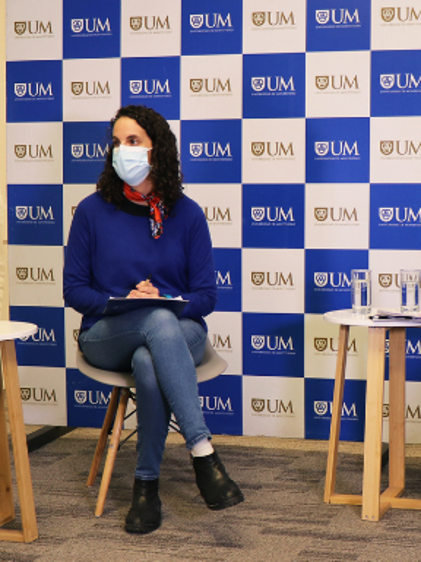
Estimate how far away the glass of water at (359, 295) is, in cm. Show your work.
Opposite edges: (360, 269), (362, 315)
True size ≈ 14.9 cm
Size in the image = sqrt((362 - 360)^2 + (315 - 269)^2) = 46 px
Focal length ≈ 930 px
Distance = focal length * true size / size in the image = 930 * 14.9 / 46 = 301.2 cm
